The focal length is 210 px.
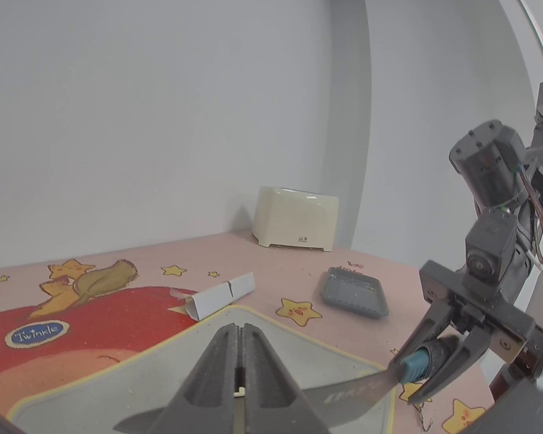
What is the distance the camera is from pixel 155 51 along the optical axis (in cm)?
30.0

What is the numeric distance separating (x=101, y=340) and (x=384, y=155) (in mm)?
1307

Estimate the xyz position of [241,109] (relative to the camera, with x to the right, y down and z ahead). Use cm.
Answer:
(-8.1, -32.5, 57.4)

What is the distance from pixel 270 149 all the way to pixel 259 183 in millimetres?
137

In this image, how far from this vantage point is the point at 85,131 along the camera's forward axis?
0.756ft

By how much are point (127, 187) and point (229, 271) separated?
250 millimetres

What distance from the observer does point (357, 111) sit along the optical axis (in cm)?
109.6

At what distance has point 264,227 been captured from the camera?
1.816 ft

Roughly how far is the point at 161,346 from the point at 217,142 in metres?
0.49

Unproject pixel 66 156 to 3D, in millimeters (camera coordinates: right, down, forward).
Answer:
(-310, -99, 213)

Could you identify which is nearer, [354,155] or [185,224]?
[185,224]

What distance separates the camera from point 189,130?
1.402ft

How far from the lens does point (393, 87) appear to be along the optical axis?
37.78 inches

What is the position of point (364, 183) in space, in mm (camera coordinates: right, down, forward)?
(541, -193, 1157)

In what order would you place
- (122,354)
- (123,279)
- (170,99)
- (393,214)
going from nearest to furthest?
(122,354)
(123,279)
(170,99)
(393,214)

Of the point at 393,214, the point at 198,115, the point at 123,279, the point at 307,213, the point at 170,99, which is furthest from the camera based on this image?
the point at 393,214

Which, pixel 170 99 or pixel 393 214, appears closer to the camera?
pixel 170 99

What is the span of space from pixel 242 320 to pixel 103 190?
0.32 meters

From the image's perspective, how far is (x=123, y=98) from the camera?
0.28m

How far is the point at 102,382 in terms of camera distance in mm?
89

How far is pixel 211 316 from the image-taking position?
212 mm

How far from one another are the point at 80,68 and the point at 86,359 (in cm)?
40.2
